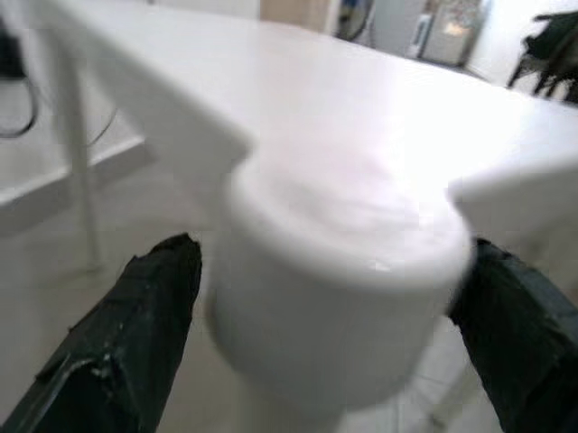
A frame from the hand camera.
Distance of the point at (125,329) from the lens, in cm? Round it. 6 cm
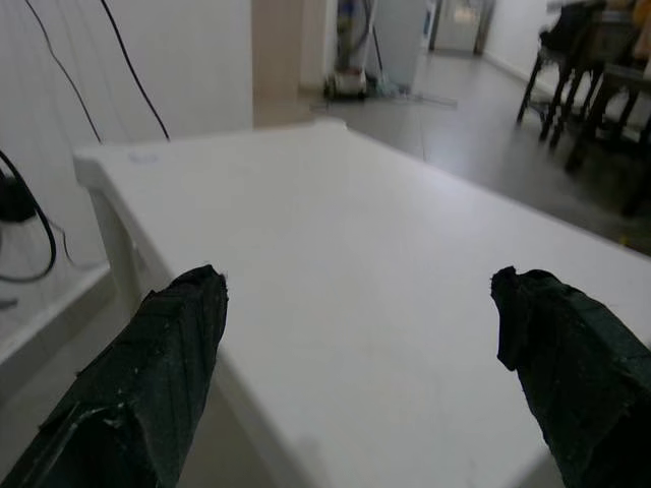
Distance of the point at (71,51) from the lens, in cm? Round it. 68 cm
